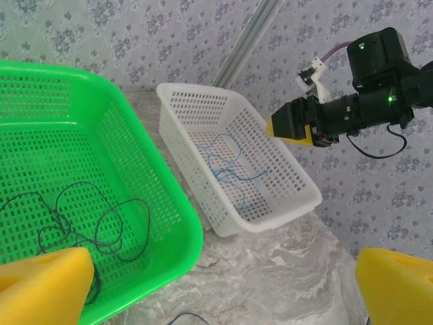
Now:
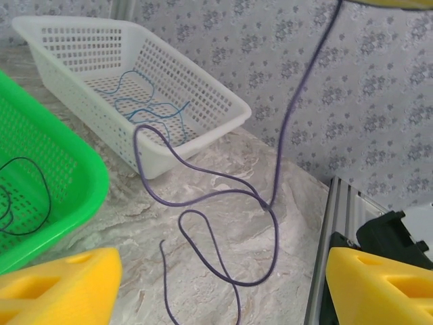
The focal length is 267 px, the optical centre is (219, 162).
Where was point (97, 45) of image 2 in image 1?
[205, 107]
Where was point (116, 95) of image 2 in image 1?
[208, 150]
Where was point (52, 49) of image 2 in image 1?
[174, 106]
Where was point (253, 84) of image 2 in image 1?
[326, 166]
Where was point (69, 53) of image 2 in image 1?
[184, 111]
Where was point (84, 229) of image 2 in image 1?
hidden
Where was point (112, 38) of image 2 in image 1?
[218, 103]
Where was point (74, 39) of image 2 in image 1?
[191, 101]
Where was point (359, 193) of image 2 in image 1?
hidden
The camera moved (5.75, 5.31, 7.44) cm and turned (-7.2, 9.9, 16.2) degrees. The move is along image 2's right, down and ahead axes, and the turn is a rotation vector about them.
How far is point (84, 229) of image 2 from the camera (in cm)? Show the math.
In image 1: hidden, so can't triangulate
Depth: about 32.5 cm
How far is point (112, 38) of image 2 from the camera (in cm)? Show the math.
In image 1: (218, 103)
Lens distortion: small
With the camera's turn undone = (218, 103) rotated by (7.2, -9.9, -16.2) degrees = (149, 75)
Parallax in x = 149 - 112 = 37 px
Pixels from centre = 149 - 219 = -70 px
Depth = (focal length * move right - pixels from centre * move ahead) / parallax = (267 * 5.75 - (-70) * 7.44) / 37 = (1535.25 - (-520.8)) / 37 = 2056.05 / 37 = 55.6 cm
